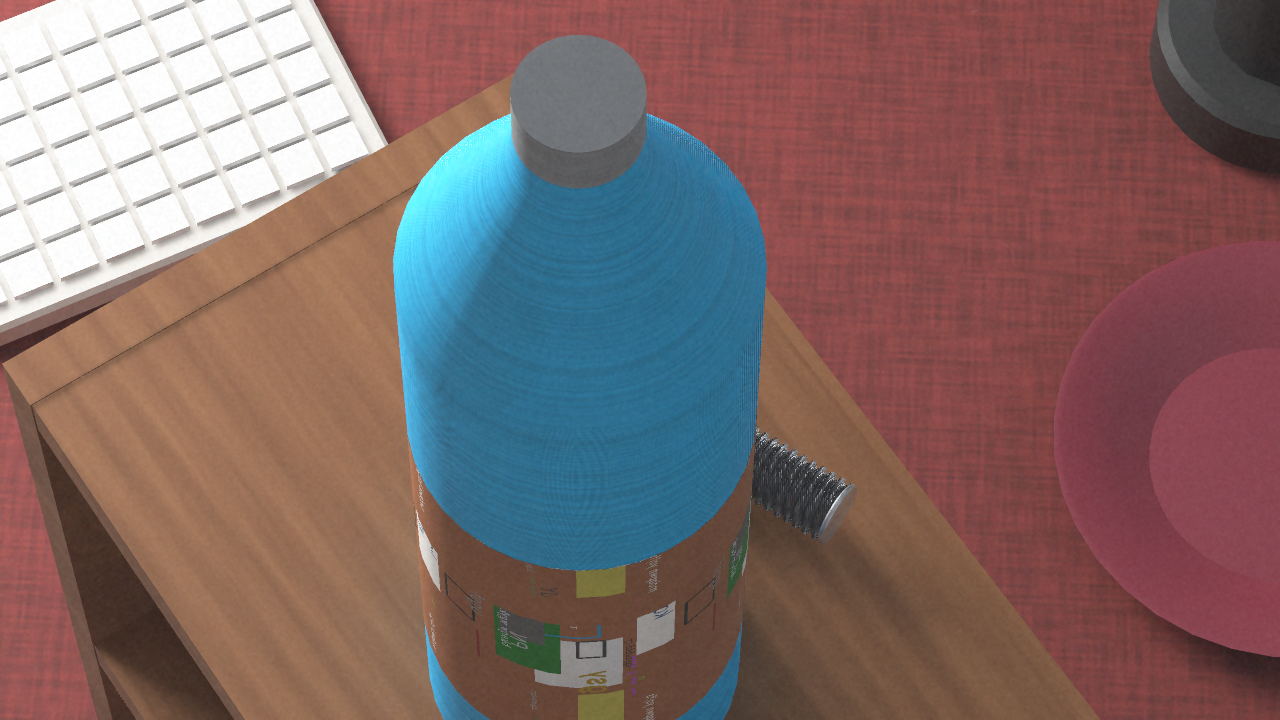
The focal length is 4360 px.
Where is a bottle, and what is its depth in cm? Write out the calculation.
Pixel: (581, 402)
Edge pixels: (402, 377), (758, 377)
Apparent span = 758 − 402 = 356 px
Actual span ≈ 8.5 cm
Depth = focal length × actual span ÷ apparent span = 4360 × 8.5 ÷ 356 = 104.1 cm
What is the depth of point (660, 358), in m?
1.00
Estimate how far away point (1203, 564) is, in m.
1.64
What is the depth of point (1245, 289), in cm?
168.7
